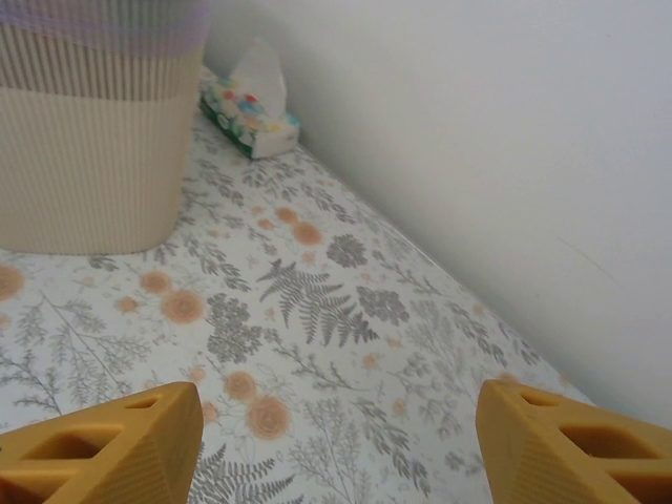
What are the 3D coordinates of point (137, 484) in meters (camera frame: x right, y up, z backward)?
(-0.032, -0.038, -0.066)

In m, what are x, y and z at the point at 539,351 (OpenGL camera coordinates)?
(0.300, -0.149, -0.610)

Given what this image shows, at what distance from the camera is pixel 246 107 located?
0.627 meters

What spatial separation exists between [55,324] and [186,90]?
0.821 feet

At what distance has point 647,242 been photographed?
466 mm

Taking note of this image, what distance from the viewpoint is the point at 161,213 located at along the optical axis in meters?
0.433

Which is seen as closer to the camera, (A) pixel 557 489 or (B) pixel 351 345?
(A) pixel 557 489

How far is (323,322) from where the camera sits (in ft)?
1.579

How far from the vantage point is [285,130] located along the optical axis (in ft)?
2.082

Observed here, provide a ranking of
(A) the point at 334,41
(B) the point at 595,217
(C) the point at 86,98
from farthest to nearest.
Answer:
(A) the point at 334,41 → (B) the point at 595,217 → (C) the point at 86,98

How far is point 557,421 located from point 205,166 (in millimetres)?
586

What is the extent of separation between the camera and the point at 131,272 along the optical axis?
17.54 inches

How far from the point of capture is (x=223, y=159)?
0.612 metres

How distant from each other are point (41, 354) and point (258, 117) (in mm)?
415

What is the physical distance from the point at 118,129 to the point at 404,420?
38.4 cm

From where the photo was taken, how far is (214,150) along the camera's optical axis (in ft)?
2.029

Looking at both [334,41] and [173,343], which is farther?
[334,41]

